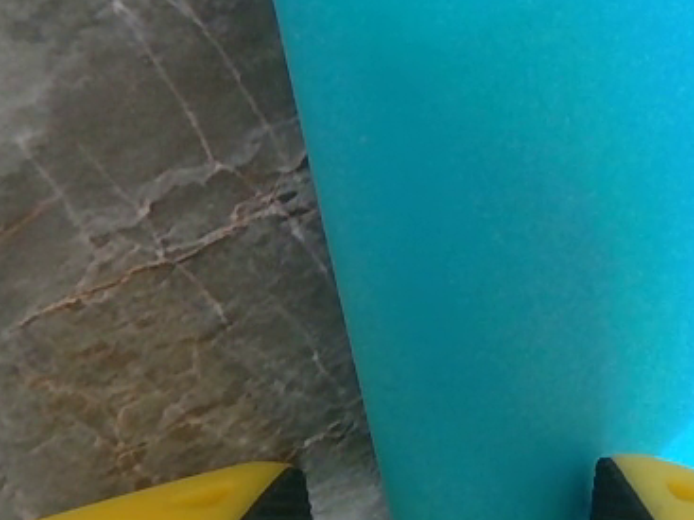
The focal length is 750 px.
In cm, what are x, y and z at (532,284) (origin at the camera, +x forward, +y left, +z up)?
(8.9, -2.3, -0.3)

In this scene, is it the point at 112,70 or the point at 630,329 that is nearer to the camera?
the point at 112,70

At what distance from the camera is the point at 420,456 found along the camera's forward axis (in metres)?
0.094

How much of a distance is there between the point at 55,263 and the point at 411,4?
0.148 feet

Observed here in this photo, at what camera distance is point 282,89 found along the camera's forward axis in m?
0.078

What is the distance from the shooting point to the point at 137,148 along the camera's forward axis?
0.255 ft

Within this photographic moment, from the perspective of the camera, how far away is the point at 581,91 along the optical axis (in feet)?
0.270

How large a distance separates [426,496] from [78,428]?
0.140ft

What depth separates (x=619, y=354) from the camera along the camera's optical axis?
0.096 metres

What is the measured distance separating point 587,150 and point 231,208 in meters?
0.041

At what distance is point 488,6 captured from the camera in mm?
77

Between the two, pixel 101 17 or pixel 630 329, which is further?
pixel 630 329

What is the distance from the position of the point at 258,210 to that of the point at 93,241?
1.7cm

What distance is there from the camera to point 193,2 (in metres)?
0.074

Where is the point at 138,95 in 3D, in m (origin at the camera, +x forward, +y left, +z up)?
(0.076, 0.021, 0.016)

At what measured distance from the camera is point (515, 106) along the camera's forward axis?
0.266ft

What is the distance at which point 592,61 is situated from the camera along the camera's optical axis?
0.082 meters

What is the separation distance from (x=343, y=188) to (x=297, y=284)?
13 mm

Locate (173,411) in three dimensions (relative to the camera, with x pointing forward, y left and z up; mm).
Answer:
(88, 19, -17)

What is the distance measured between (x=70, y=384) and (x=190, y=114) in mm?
32
